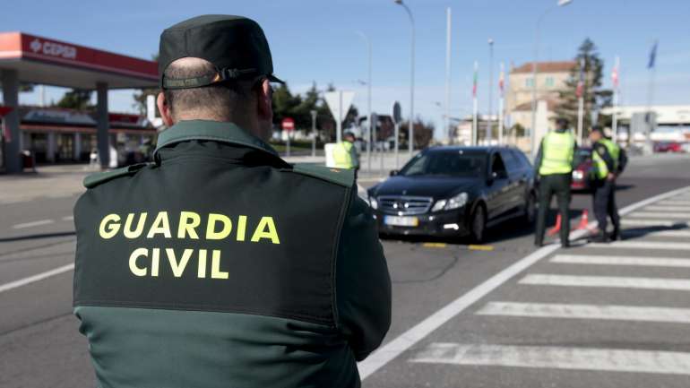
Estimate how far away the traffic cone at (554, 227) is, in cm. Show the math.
Edges: (560, 214), (548, 235)
Physical span ≈ 41.3 cm
Apparent span = √((560 − 548)² + (235 − 214)²) = 24 px
Focal length ≈ 650 px
Distance = focal length × physical span / apparent span = 650 × 41.3 / 24 = 1118.5 cm
